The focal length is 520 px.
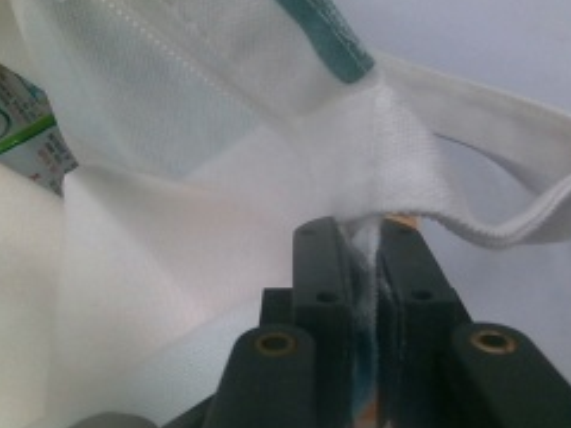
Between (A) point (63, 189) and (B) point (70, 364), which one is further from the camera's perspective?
(A) point (63, 189)

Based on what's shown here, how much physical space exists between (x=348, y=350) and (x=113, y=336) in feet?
0.325

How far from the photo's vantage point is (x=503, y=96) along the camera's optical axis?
185mm

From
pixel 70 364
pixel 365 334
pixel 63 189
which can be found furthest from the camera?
pixel 63 189

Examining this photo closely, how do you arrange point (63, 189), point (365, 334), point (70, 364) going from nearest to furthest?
point (365, 334) → point (70, 364) → point (63, 189)

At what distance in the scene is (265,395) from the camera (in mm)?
60

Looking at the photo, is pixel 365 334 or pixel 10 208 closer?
pixel 365 334

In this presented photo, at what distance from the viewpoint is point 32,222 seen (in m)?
0.182

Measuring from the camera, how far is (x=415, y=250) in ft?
0.300

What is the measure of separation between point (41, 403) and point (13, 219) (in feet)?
0.206

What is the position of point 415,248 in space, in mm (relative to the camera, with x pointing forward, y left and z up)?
(92, -23, -6)

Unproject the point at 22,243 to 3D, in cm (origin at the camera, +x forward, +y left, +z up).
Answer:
(17.9, 8.9, -1.0)

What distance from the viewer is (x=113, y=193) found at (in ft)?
0.574

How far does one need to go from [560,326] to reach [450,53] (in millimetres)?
129

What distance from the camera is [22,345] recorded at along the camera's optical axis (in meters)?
0.167

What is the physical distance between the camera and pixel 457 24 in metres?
0.239

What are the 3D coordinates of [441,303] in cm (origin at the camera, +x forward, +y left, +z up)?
(7.5, -2.3, -1.3)

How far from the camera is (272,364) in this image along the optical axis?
65 mm

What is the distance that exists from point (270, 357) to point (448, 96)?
0.160 m

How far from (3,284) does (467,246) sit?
159 millimetres

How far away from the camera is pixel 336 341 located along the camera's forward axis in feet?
0.250

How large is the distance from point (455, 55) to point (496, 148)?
0.060 m
